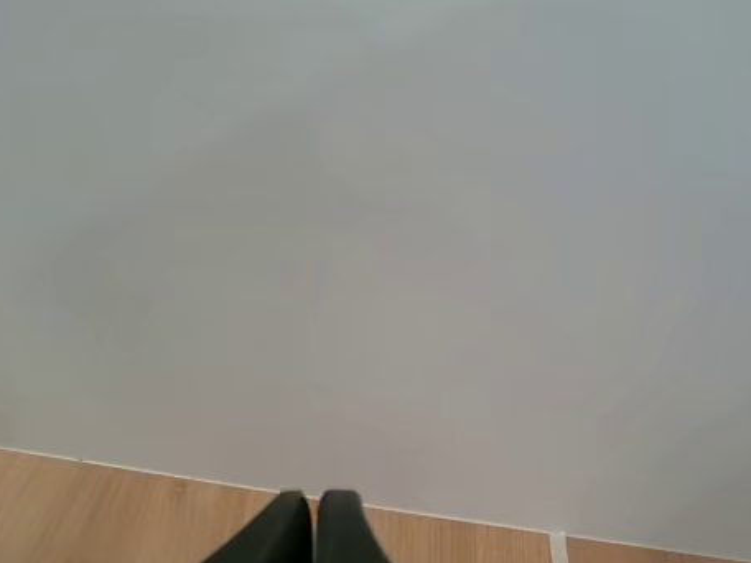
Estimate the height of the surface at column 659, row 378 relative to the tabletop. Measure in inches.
around 6.5 inches
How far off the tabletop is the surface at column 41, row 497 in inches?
around 0.0 inches
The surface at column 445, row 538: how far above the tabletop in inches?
around 0.0 inches
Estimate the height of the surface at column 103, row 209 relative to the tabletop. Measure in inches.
around 8.5 inches
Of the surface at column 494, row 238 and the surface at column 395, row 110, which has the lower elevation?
the surface at column 494, row 238
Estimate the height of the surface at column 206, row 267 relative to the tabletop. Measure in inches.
around 7.5 inches
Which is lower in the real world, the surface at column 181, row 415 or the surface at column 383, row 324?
the surface at column 181, row 415
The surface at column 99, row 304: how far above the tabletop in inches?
around 6.0 inches
